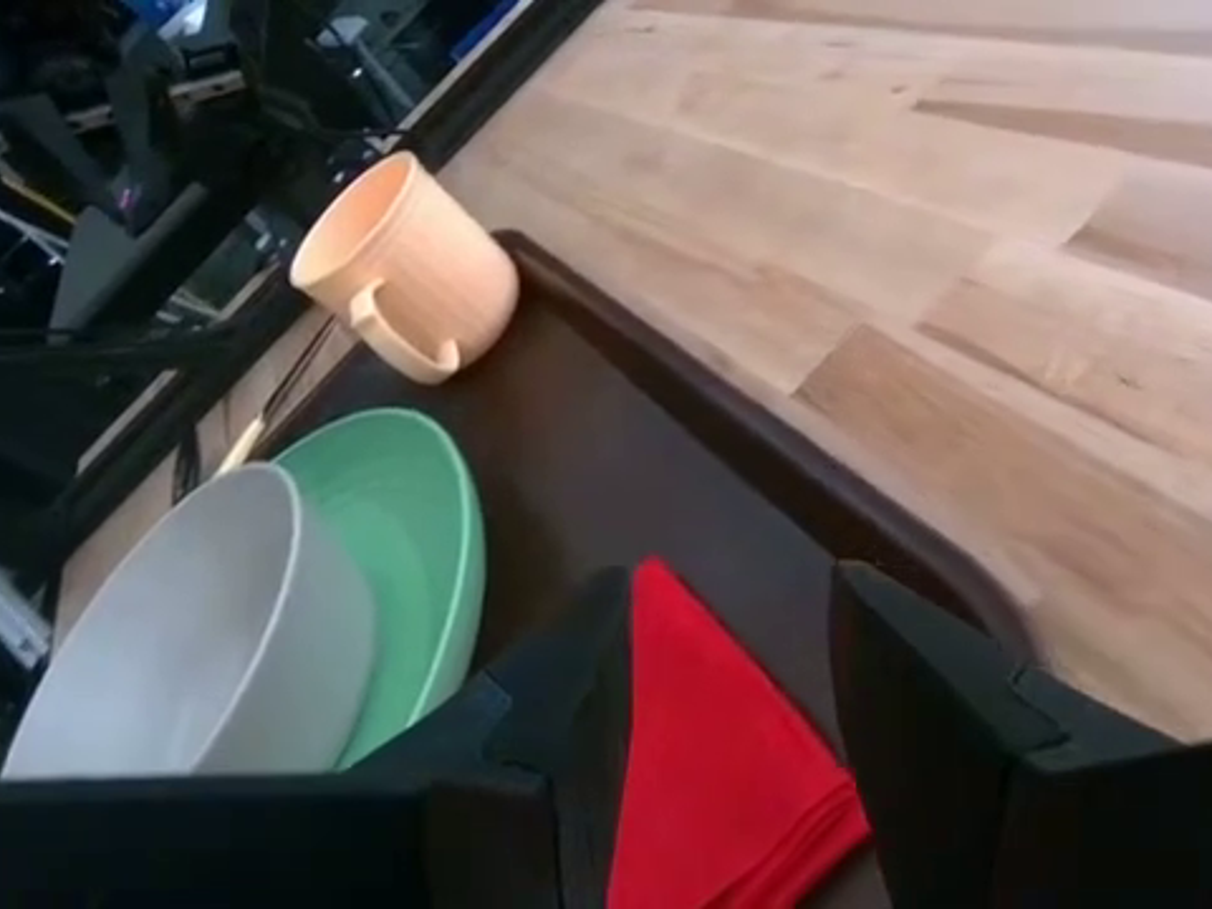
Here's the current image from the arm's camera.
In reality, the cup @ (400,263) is 5 inches wide.
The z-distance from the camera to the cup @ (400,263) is 15 inches.
